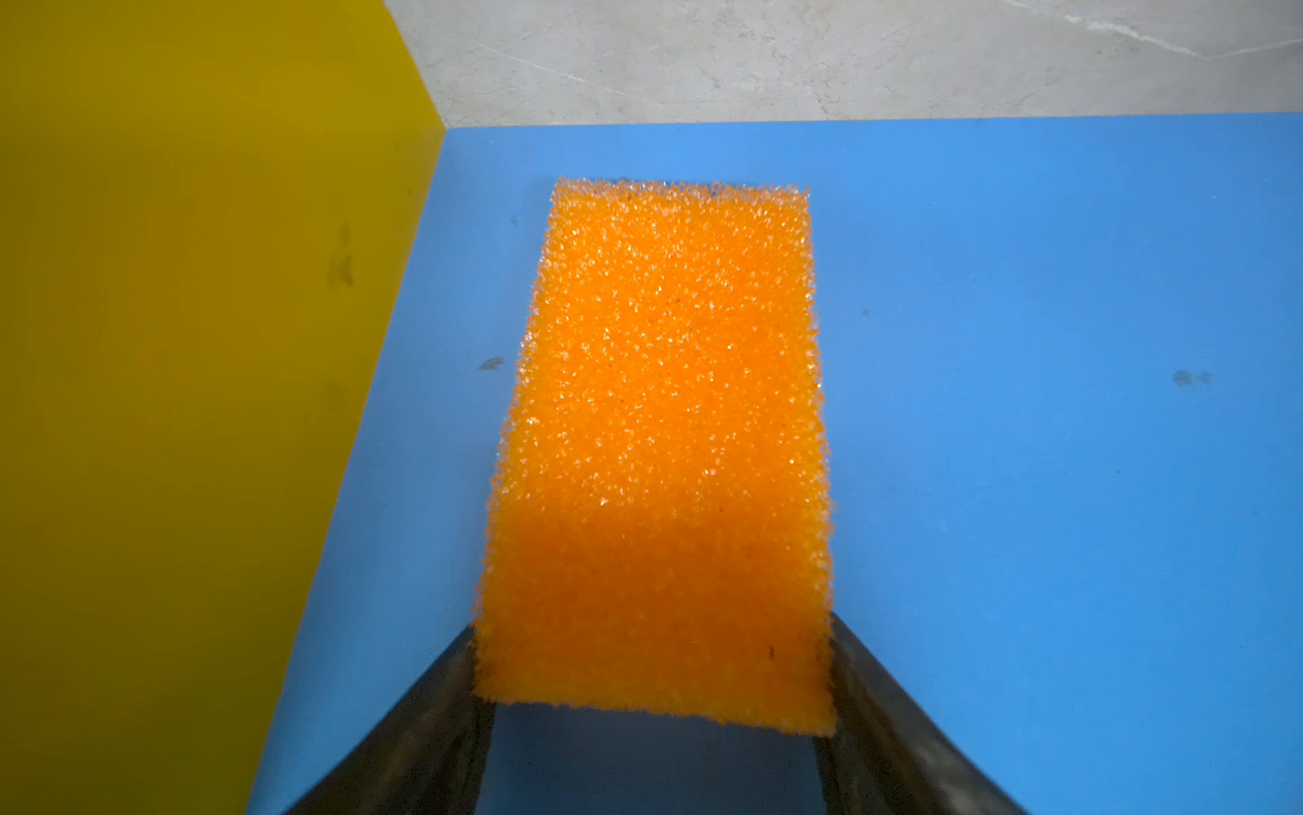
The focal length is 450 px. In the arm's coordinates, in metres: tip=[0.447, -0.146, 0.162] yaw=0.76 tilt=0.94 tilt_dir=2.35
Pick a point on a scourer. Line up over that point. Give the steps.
Scourer: pixel (658, 581)
Where the gripper would land: (645, 651)
Gap right in the image: about 0.003 m
Gap up in the image: about 0.011 m
Image right, in the arm's axes = (cos(yaw), sin(yaw)) = (cos(0.76), sin(0.76)) = (0.725, 0.689)
Image up, in the arm's axes = (-sin(yaw), cos(yaw)) = (-0.689, 0.725)
Move = gap right * image right + gap up * image up = 0.003 * (0.725, 0.689) + 0.011 * (-0.689, 0.725) = (-0.005, 0.010) m
Goal = tip + move = (0.447, -0.146) + (-0.005, 0.010) = (0.442, -0.136) m
Distance to move = sqrt((-0.005)^2 + 0.010^2) = 0.011 m
Lined up to begin with (within 0.02 m)? 0.011 < 0.02, so yes
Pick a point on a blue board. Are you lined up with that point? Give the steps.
Blue board: pixel (1061, 269)
Where the gripper would land: (645, 651)
Gap right in the image: about 0.120 m
Gap up in the image: about 0.089 m
Image right, in the arm's axes = (cos(yaw), sin(yaw)) = (cos(0.76), sin(0.76)) = (0.725, 0.689)
Image up, in the arm's axes = (-sin(yaw), cos(yaw)) = (-0.689, 0.725)
Move = gap right * image right + gap up * image up = 0.120 * (0.725, 0.689) + 0.089 * (-0.689, 0.725) = (0.026, 0.147) m
Goal = tip + move = (0.447, -0.146) + (0.026, 0.147) = (0.473, 0.001) m
Distance to move = sqrt(0.026^2 + 0.147^2) = 0.149 m
Lined up (within 0.02 m)? 0.149 >= 0.02, so no
